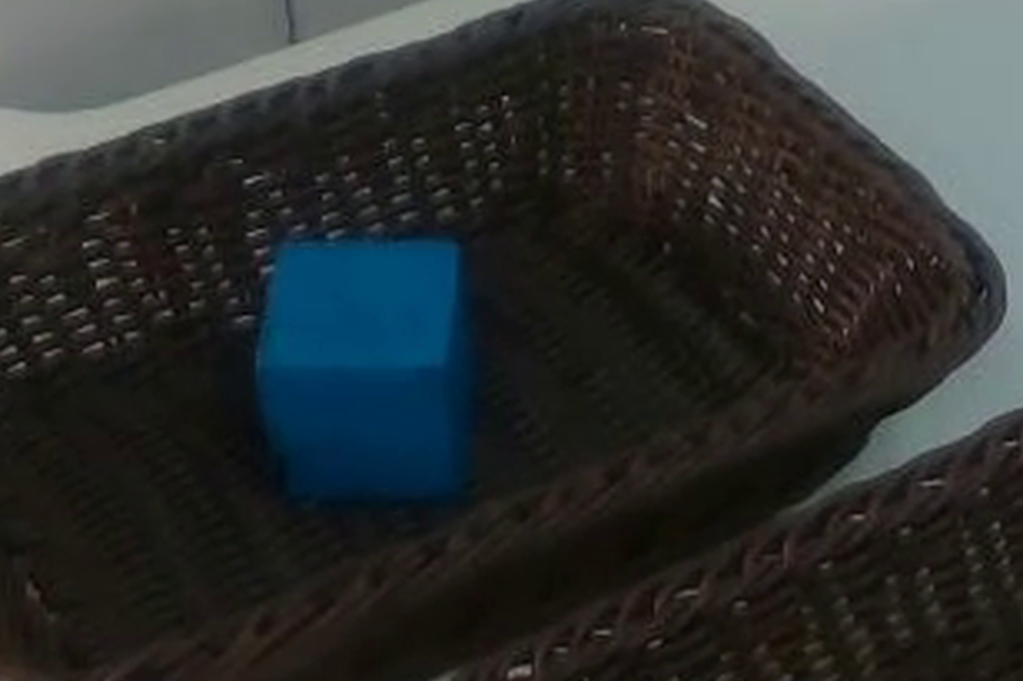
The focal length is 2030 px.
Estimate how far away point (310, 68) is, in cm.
72.5
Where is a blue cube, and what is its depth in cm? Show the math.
Location: (367, 347)
Edges: (365, 244), (365, 499)
Size in the image = 499 − 244 = 255 px
Real size ≈ 6.8 cm
Depth = focal length × real size / size in the image = 2030 × 6.8 / 255 = 54.1 cm
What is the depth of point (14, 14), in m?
0.704
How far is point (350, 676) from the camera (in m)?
0.501
